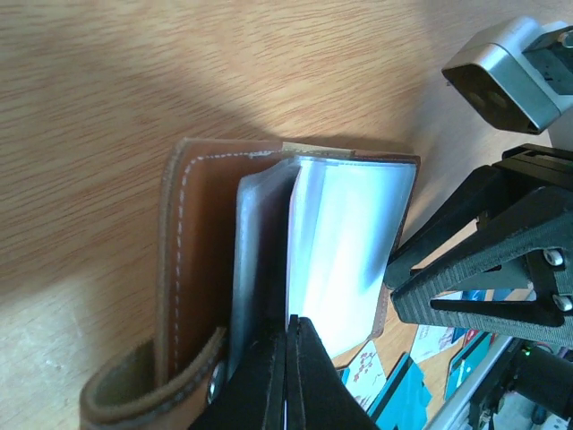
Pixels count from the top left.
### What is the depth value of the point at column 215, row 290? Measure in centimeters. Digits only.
8.6

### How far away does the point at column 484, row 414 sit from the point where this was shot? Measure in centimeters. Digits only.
39.1

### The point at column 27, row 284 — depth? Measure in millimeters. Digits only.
88

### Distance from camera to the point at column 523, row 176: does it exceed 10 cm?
Yes.

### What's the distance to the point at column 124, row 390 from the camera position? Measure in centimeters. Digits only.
7.0

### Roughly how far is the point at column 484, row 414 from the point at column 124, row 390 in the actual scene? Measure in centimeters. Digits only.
45.5

